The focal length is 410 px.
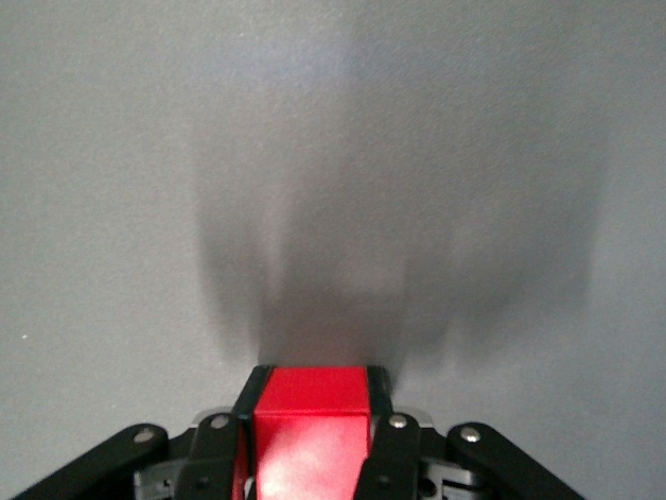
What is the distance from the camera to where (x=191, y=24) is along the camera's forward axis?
137mm

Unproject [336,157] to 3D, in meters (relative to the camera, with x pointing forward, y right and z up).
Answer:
(0.143, 0.001, 0.032)

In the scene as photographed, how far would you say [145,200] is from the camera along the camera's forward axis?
0.149 meters

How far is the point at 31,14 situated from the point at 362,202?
5.07 inches

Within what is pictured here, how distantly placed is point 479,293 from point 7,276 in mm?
179

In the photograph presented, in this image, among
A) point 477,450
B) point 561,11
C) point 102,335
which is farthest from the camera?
point 102,335

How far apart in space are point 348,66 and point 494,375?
4.88 inches

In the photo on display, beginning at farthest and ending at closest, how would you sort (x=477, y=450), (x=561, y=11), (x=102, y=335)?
1. (x=102, y=335)
2. (x=561, y=11)
3. (x=477, y=450)

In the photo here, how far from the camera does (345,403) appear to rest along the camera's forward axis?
12.2 cm

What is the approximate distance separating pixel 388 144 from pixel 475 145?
0.030 m

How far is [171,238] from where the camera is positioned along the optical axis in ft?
0.496

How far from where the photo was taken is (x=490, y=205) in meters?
0.143

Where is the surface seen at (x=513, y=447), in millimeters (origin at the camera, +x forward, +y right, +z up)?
(103, 46, -50)

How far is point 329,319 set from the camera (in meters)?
0.154

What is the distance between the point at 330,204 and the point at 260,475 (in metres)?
0.089

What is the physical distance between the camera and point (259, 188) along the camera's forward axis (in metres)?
0.146

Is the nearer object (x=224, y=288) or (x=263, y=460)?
(x=263, y=460)

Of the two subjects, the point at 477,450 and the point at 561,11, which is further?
the point at 561,11

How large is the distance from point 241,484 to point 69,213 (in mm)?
114

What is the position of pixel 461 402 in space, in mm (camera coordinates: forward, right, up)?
(158, 50, -59)

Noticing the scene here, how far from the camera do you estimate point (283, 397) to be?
5.02 inches

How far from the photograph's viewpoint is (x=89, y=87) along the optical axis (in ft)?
0.468

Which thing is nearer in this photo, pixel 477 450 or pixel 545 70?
pixel 477 450
